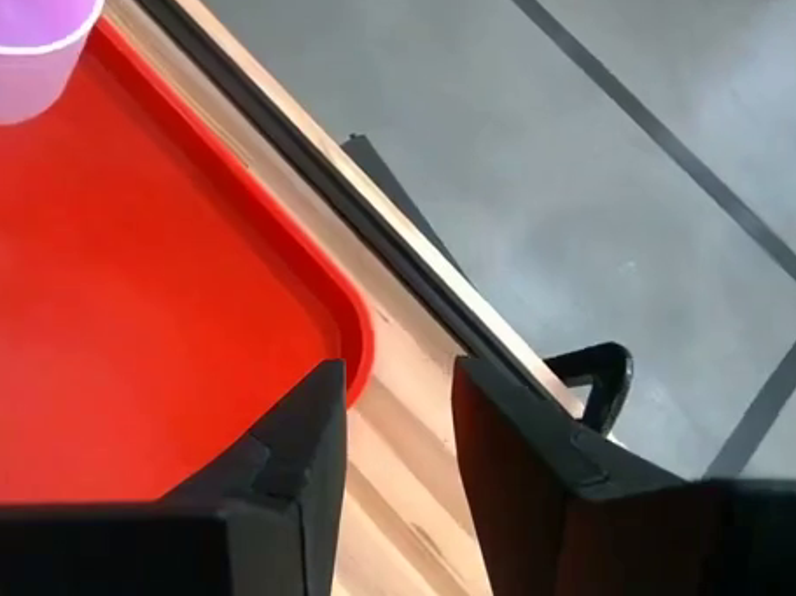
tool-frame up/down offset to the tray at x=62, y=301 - down 10 cm
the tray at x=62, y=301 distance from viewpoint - 40 cm
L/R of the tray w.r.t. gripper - left
